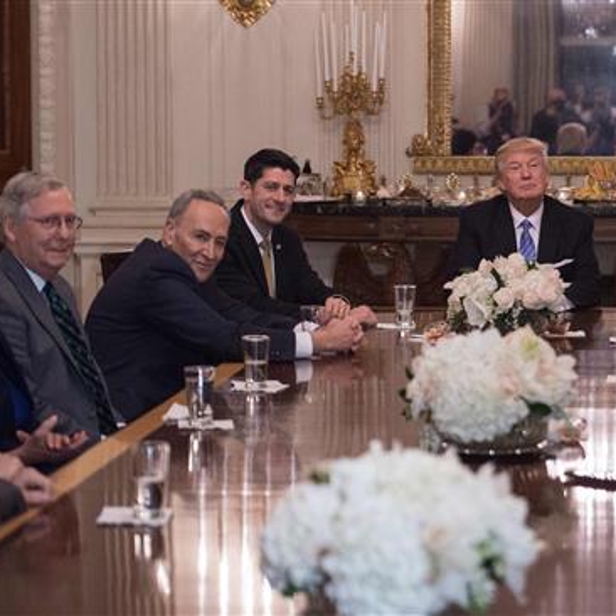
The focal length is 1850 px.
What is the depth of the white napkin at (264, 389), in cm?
516.0
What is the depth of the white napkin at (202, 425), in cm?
446.1
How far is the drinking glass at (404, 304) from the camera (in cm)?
675.8
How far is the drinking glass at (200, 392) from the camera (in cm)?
443.0
